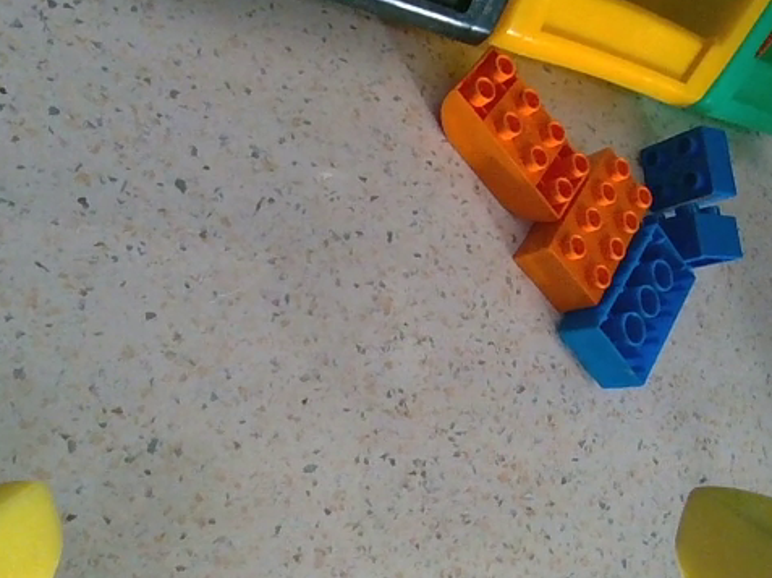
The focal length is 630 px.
Query: How far away along the pointing direction is the orange lego at column 572, row 255 from the gripper fingertips in inches? Reply in plain English.
Result: Projected onto the approach axis, the distance from the fingertips to the orange lego at column 572, row 255 comes to 5.8 in.
Query: For alignment with the blue brick at column 619, row 335, would you move the gripper left or right? Reply in plain English.
Result: The side of the gripper that the blue brick at column 619, row 335 is on is the right.
Query: What's the approach distance from the fingertips to the blue brick at column 619, row 335 in inches? Reply in plain English.
Result: Depth-wise, along the approach, the blue brick at column 619, row 335 lies in front of the fingers by 5.5 in.
Query: How much do the fingers need to go left or right to get in line with the orange lego at column 572, row 255 in inches? Reply in plain English.
Result: The off-center distance of the orange lego at column 572, row 255 from the gripper centerline is 3.0 in right.
